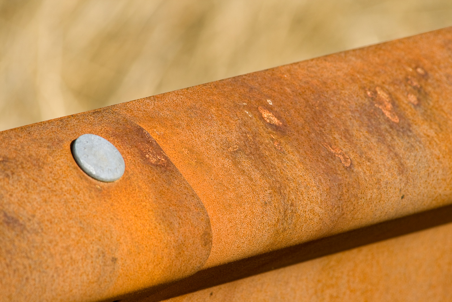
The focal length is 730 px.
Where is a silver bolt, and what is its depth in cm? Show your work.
Pixel: (98, 158)
Endpoints: (75, 140), (121, 175)
Apparent size = √((121 − 75)² + (175 − 140)²) = 58 px
Actual size ≈ 3.2 cm
Distance from the camera = focal length × actual size / apparent size = 730 × 3.2 / 58 = 40.3 cm
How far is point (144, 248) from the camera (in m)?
0.40
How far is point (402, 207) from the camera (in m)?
0.51
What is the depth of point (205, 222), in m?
0.42
